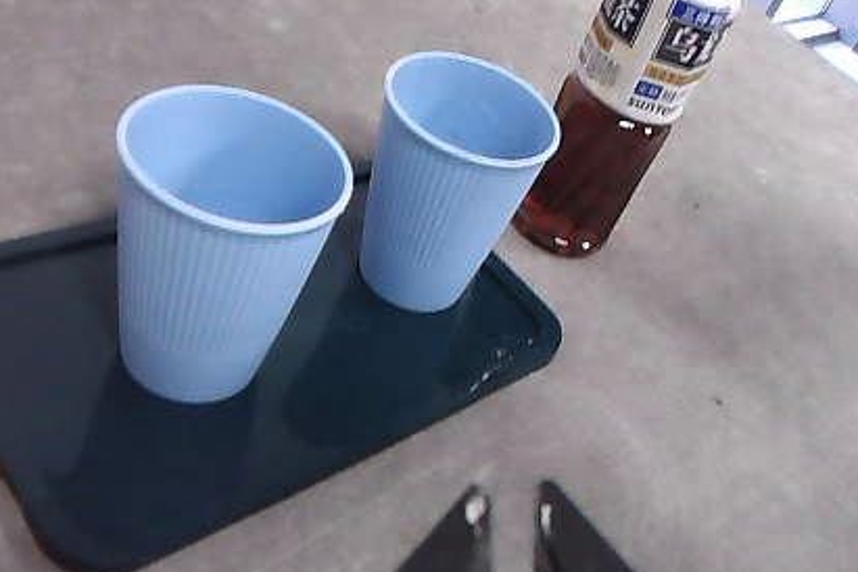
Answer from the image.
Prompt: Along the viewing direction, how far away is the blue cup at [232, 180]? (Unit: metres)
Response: 0.394m.

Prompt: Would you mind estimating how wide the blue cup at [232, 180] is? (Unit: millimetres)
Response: 73mm.

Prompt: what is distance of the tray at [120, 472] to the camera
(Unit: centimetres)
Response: 36.1cm.

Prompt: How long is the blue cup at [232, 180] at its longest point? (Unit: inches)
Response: 4.9in.

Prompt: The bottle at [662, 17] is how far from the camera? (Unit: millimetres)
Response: 455mm.

